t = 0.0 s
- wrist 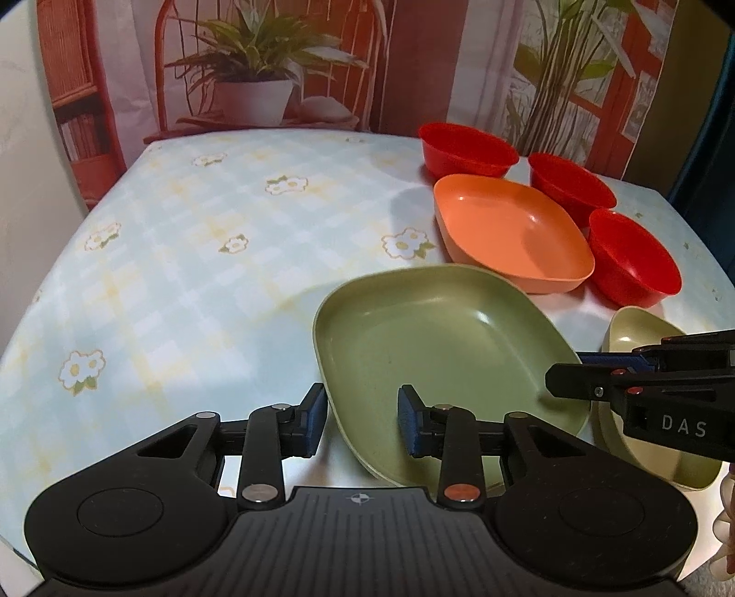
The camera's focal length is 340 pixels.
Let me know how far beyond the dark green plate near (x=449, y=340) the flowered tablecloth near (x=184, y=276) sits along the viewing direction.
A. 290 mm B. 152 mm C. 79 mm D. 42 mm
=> D
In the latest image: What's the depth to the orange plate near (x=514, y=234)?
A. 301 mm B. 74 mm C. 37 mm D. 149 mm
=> A
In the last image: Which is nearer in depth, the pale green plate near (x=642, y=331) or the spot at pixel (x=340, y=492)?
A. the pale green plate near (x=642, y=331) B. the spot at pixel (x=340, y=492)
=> B
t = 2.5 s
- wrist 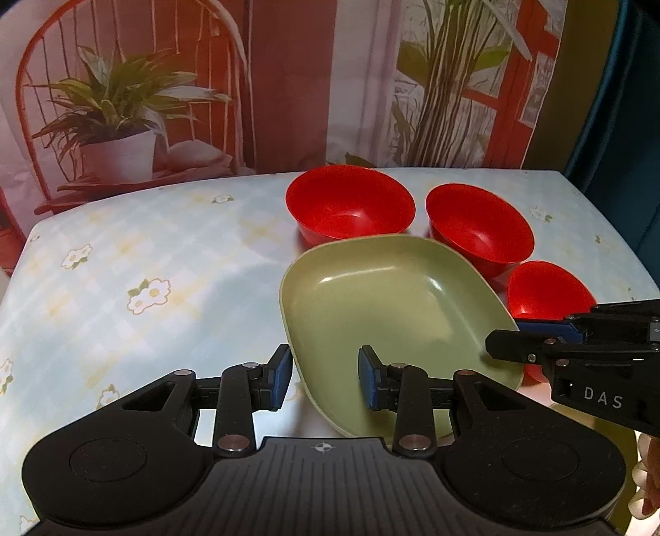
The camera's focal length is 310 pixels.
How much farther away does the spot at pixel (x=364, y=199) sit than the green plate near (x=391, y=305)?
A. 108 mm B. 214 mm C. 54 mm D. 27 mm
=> A
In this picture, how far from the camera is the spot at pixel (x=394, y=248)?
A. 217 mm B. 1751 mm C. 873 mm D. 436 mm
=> A
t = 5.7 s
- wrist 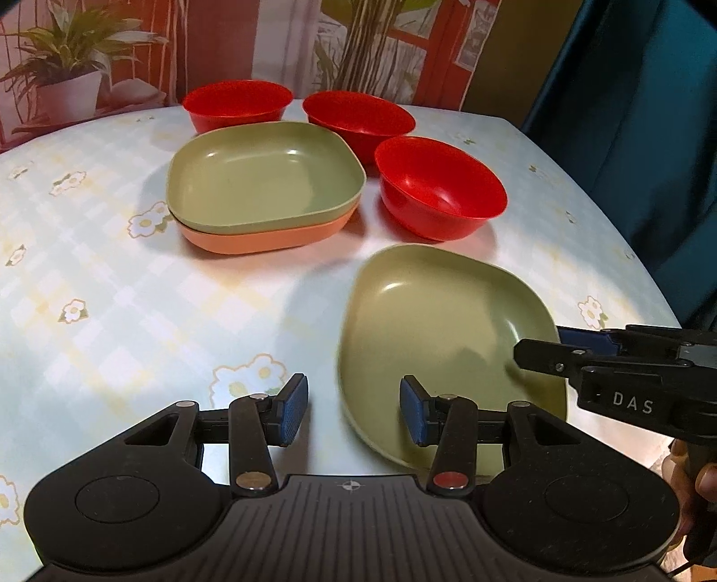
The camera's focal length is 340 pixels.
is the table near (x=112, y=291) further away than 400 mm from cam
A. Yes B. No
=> B
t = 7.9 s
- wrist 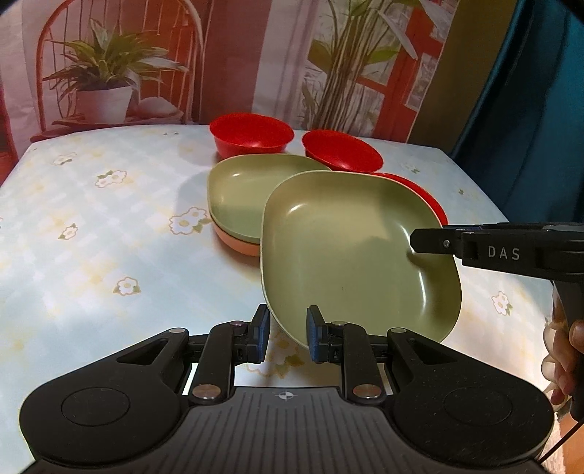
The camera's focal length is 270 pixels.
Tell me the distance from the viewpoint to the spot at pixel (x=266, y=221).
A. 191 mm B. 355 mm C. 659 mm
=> A
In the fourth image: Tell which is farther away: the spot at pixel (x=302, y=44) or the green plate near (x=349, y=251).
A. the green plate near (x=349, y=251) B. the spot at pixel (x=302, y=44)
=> B
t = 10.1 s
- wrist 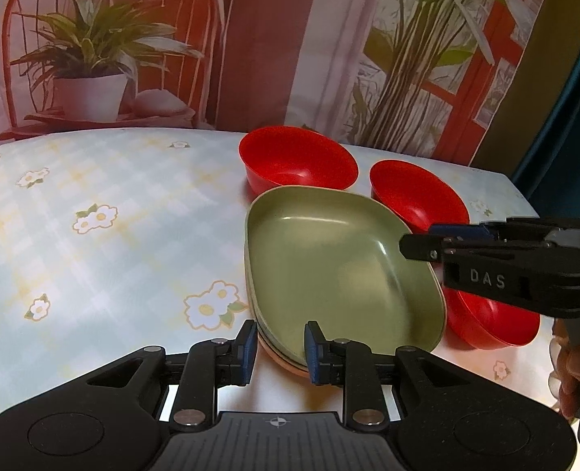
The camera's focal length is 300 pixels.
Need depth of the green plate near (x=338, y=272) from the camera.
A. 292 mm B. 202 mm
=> B
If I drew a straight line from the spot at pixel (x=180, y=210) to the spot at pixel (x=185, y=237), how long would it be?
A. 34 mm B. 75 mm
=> A
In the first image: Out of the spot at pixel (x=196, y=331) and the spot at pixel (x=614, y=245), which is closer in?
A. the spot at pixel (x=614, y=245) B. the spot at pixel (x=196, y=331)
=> B
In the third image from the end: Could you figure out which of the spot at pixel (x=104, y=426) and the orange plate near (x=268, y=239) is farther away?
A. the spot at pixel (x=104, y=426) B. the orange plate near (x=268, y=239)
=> B
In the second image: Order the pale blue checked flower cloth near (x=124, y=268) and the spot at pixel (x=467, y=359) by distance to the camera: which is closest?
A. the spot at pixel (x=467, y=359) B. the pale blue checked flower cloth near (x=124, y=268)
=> A
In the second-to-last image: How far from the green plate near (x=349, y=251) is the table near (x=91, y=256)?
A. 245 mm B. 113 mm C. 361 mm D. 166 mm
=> A
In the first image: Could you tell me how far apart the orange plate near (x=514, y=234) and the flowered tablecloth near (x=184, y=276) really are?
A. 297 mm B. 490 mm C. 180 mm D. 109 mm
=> A
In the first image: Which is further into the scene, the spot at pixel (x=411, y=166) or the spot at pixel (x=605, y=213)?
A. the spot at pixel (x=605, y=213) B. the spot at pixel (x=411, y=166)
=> B
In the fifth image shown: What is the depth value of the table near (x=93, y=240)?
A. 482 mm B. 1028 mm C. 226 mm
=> C
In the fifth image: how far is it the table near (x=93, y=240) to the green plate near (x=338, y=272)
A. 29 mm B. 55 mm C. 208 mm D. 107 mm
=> C
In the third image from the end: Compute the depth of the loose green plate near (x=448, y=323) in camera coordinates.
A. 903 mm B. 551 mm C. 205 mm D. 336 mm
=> C
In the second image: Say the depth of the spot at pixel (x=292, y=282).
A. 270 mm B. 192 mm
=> B
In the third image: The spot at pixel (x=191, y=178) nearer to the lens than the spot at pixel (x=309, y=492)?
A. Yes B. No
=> B
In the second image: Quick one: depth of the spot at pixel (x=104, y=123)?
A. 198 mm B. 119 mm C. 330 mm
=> C
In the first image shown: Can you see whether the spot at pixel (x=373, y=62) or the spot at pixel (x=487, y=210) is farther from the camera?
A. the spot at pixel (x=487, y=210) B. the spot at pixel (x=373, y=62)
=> B
